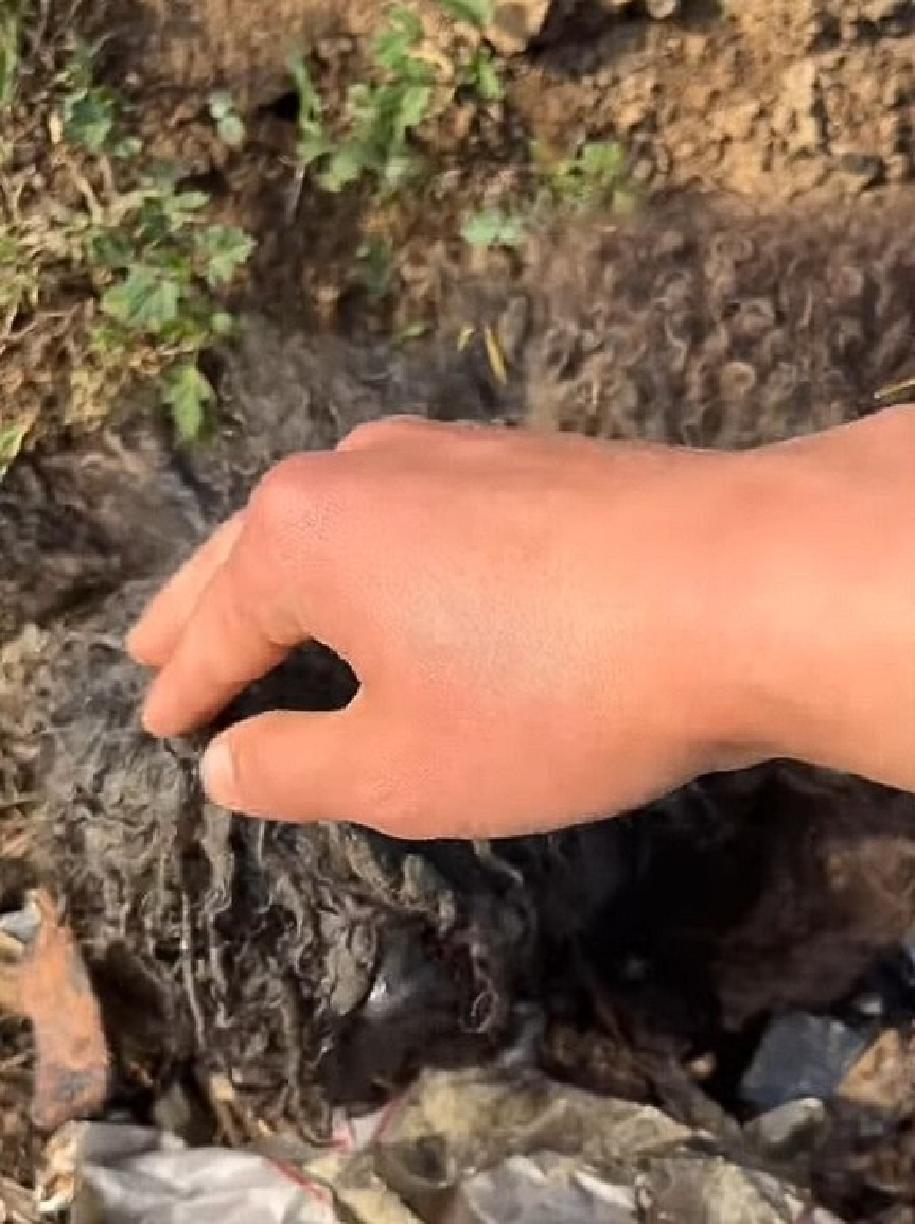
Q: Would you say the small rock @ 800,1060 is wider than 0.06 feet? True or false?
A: true
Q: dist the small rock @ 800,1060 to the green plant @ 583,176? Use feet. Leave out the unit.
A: 1.3
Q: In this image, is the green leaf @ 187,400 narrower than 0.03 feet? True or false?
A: false
